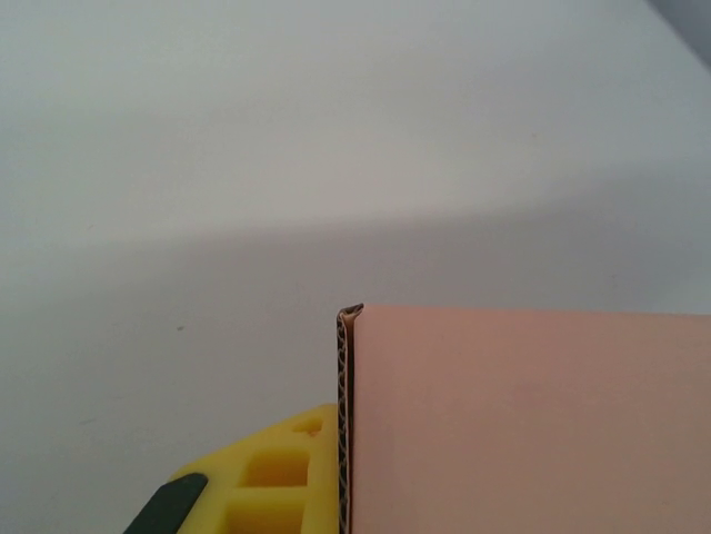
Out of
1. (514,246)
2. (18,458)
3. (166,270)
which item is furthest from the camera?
(514,246)

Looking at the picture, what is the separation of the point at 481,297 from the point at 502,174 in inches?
4.01

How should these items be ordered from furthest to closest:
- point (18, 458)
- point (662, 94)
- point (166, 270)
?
1. point (662, 94)
2. point (166, 270)
3. point (18, 458)

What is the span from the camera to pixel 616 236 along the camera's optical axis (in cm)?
30.2

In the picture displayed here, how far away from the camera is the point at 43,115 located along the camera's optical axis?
198 mm

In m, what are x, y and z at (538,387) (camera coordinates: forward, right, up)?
(0.072, 0.031, -0.020)

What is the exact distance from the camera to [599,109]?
38.2cm

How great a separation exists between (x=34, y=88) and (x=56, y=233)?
0.08 m

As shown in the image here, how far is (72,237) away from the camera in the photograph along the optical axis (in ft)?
0.58

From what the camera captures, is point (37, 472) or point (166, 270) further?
point (166, 270)

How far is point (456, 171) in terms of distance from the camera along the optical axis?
0.28 meters

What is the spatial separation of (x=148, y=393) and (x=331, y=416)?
0.11m

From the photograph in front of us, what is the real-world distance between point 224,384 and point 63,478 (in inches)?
2.29

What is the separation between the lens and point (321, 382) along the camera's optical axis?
184mm

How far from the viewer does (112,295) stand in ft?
0.56

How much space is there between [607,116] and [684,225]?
114 mm

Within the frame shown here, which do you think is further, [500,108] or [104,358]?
[500,108]

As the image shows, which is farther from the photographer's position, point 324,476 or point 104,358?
point 104,358

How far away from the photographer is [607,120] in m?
0.38

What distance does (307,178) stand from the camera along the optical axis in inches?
9.19

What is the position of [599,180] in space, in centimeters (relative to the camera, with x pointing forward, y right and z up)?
(32.8, 18.8, 6.5)

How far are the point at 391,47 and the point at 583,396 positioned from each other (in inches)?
12.10

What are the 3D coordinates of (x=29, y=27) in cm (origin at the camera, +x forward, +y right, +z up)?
(21.9, -16.3, 12.1)
